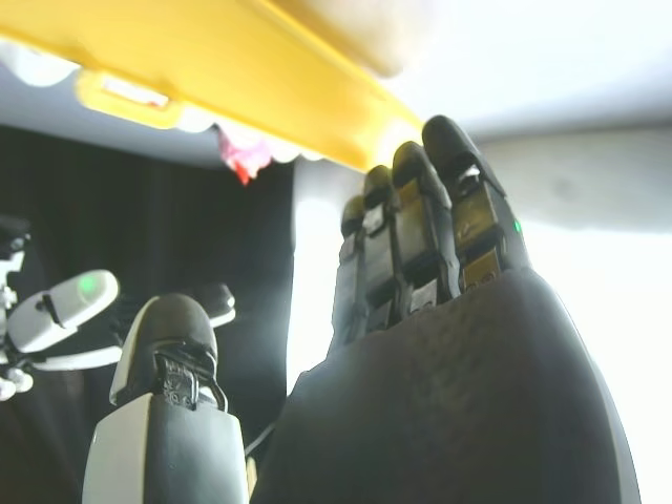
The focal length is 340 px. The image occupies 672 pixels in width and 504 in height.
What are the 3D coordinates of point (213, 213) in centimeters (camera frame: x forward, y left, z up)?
(75.2, 31.6, 11.9)

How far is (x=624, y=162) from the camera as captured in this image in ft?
0.988

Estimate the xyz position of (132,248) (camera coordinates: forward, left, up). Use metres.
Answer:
(0.738, 0.484, 0.043)

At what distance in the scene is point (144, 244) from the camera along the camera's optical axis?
73.9cm

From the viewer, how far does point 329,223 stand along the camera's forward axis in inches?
21.88

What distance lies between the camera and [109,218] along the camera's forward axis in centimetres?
73.6

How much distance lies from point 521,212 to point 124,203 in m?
0.770

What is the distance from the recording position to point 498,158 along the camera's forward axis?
38.8 cm

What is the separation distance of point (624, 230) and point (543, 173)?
9.3cm

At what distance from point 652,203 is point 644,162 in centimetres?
3.6

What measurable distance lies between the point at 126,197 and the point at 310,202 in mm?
440

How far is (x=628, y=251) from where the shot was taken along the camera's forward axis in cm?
30.3

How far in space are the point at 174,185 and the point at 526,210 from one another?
2.292ft

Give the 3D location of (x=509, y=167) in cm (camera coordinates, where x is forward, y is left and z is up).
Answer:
(37.9, -16.5, 11.1)

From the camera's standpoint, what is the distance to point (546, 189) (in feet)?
1.156

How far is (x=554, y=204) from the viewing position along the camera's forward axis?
1.139 ft

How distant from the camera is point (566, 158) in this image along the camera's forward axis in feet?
1.101
